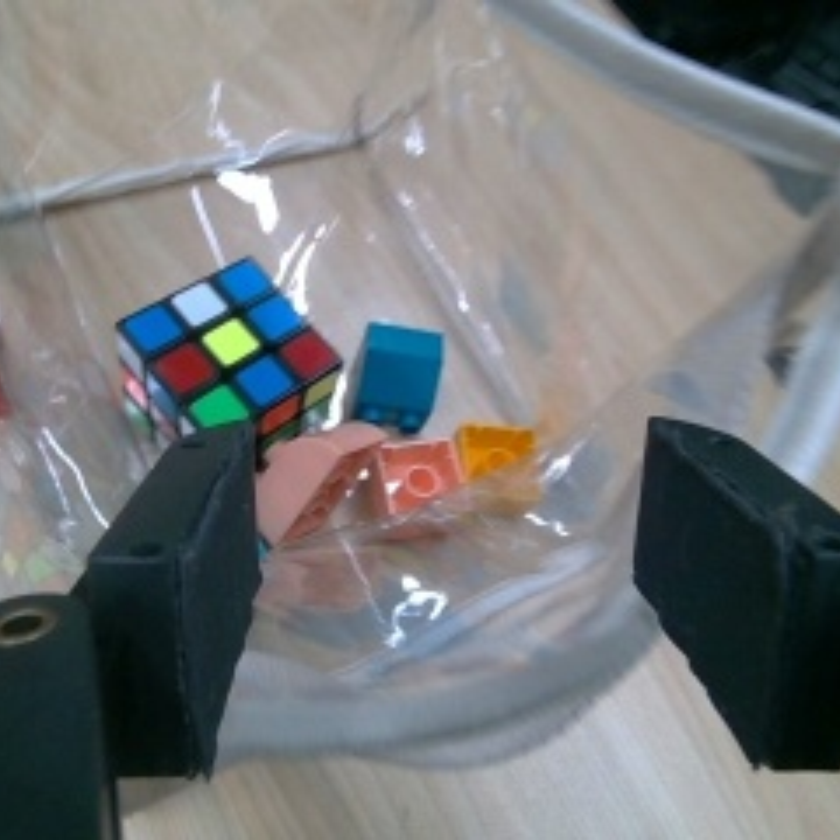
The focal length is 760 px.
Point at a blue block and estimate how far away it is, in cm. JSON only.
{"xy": [404, 351], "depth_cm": 30.2}
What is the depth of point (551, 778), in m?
0.27
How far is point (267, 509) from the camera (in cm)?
26.4
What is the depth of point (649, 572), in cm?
9.6
